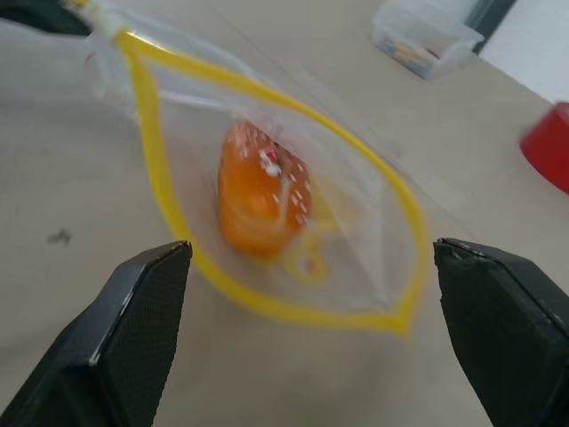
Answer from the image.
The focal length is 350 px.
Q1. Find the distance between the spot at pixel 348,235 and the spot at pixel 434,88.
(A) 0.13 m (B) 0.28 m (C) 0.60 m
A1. B

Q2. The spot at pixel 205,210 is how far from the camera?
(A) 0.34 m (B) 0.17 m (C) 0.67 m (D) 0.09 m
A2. B

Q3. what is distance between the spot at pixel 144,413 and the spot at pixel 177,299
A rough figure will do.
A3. 0.03 m

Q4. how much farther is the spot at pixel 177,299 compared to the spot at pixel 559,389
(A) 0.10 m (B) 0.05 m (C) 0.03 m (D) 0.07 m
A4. C

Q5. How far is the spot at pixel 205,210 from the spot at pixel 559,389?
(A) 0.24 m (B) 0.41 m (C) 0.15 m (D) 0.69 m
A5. C

